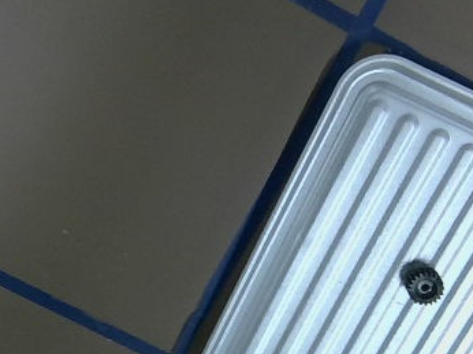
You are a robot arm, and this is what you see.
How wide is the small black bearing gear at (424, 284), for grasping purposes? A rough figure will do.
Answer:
about 2 centimetres
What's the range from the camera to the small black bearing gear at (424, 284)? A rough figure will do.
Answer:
about 39 centimetres
